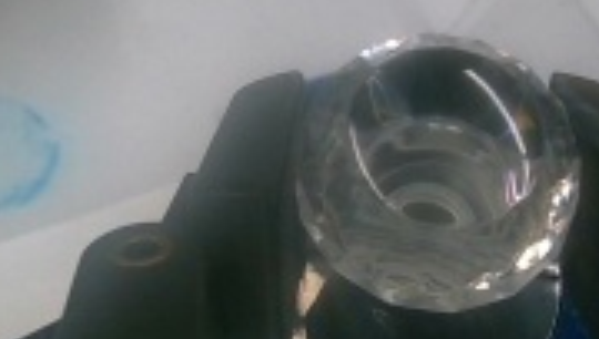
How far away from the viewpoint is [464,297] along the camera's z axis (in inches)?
3.29

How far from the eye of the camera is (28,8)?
0.293 m

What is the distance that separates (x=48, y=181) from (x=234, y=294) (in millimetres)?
197

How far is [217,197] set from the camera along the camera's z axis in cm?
7.8

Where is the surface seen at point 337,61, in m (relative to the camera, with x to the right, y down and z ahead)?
(0.016, -0.043, 0.287)

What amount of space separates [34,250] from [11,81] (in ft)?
0.228

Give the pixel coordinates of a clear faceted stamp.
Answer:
(437, 171)

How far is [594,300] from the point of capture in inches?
3.38

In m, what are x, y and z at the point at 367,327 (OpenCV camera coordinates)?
(0.009, 0.020, 0.095)

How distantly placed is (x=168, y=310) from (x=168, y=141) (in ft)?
0.675

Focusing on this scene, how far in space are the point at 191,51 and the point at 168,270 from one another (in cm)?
22.4

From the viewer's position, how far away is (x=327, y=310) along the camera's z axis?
0.313 feet

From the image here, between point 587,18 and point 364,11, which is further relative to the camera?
point 364,11

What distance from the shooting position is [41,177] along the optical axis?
0.260 m

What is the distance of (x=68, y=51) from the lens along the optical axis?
0.933 feet

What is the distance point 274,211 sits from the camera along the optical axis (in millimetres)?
80
